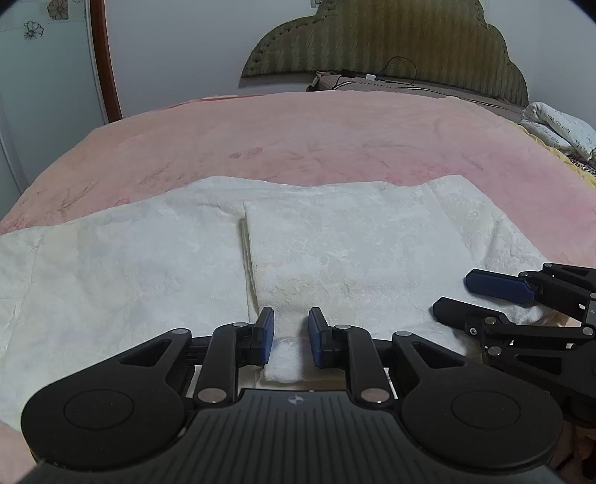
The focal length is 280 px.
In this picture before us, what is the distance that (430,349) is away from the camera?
8.5 cm

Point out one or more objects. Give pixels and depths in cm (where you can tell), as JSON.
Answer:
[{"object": "white pants", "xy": [231, 268], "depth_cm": 19.8}, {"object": "olive headboard", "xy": [383, 40], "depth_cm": 112.4}, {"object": "patterned pillow", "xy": [559, 126]}, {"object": "pink bedspread", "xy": [298, 141], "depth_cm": 38.6}]

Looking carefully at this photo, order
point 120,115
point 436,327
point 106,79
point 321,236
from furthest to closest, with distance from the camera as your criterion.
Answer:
point 120,115 > point 106,79 > point 321,236 > point 436,327

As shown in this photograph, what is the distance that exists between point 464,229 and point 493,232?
0.108ft

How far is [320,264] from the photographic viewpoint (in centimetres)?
18.7

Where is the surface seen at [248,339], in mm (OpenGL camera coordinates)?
(-17, -36, -105)

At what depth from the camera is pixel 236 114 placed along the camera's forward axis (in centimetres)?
50.1

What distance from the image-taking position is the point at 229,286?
18.7 cm

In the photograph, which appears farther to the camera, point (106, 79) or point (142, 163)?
point (106, 79)

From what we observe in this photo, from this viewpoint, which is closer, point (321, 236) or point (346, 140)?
point (321, 236)

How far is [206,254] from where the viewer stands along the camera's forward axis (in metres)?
0.21

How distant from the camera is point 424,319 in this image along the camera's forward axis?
15.9cm

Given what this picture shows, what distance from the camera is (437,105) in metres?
0.61

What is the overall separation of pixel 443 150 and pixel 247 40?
1.25 meters

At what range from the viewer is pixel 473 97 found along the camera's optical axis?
125.4 cm

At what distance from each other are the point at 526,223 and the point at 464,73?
5.778 ft

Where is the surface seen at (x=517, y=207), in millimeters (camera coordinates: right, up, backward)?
(285, 53, -261)

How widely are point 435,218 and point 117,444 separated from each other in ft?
0.83
